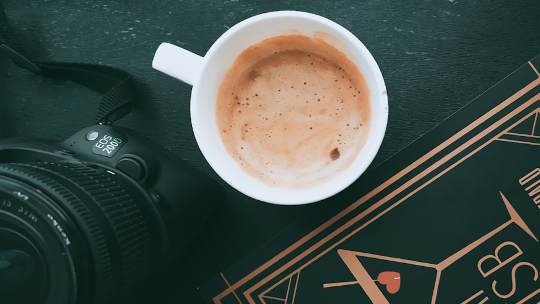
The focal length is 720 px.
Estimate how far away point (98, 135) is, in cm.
32.2
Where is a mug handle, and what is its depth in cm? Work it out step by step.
Position in the image: (178, 63)
Opposite edges: (155, 52), (199, 72)
Apparent size = √((199 − 155)² + (72 − 52)²) = 48 px
Real size ≈ 2.1 cm
Depth = focal length × real size ÷ apparent size = 720 × 2.1 ÷ 48 = 31.5 cm
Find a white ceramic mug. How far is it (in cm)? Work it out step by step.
Position in the image: (222, 62)
Opposite edges: (154, 60), (383, 133)
Apparent size = √((383 − 154)² + (133 − 60)²) = 240 px
Real size ≈ 10.2 cm
Depth = focal length × real size ÷ apparent size = 720 × 10.2 ÷ 240 = 30.6 cm
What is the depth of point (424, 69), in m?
0.352
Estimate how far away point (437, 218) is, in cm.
34.2
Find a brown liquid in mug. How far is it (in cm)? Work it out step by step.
Position in the image: (294, 111)
Opposite edges: (223, 79), (364, 143)
Apparent size = √((364 − 223)² + (143 − 79)²) = 155 px
Real size ≈ 7.0 cm
Depth = focal length × real size ÷ apparent size = 720 × 7.0 ÷ 155 = 32.5 cm
